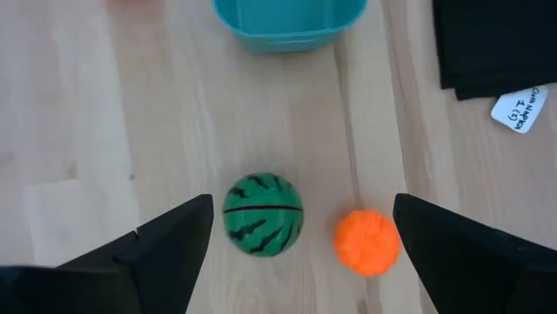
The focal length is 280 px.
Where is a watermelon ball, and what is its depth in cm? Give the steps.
Location: (264, 215)
Edge pixels: (263, 173), (263, 256)
Span in the image = 256 - 173 = 83 px
Real span ~ 5.8 cm
Distance = focal length * real span / span in the image = 280 * 5.8 / 83 = 19.6 cm
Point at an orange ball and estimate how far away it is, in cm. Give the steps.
Location: (367, 242)
Edge pixels: (336, 226), (398, 258)
Span in the image = sqrt((398 - 336)**2 + (258 - 226)**2) = 70 px
Real span ~ 5.1 cm
Distance = focal length * real span / span in the image = 280 * 5.1 / 70 = 20.4 cm
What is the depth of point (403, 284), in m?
0.248
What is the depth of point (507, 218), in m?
0.251
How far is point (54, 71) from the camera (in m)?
0.235
